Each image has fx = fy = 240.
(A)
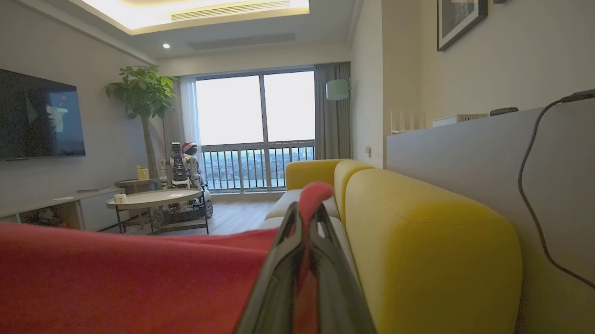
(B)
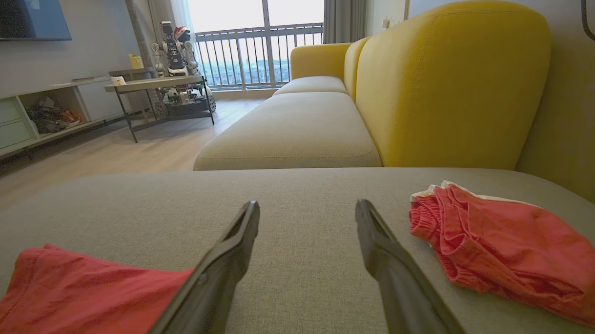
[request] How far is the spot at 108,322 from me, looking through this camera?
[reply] 0.6 feet
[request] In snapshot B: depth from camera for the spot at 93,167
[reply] 5.4 feet
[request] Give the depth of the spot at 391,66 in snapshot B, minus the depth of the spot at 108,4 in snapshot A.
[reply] -6.9 feet
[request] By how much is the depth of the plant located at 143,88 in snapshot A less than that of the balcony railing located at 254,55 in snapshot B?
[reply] 2.5 feet
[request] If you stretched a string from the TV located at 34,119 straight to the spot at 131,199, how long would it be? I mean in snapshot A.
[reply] 3.6 feet
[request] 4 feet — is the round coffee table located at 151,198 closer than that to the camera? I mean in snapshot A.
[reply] No
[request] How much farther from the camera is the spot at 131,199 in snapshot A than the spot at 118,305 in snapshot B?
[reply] 6.4 feet
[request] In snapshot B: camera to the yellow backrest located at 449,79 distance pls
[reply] 1.7 feet
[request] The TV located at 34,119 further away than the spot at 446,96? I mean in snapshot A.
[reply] Yes
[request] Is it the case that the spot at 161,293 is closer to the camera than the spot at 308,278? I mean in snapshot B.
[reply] Yes
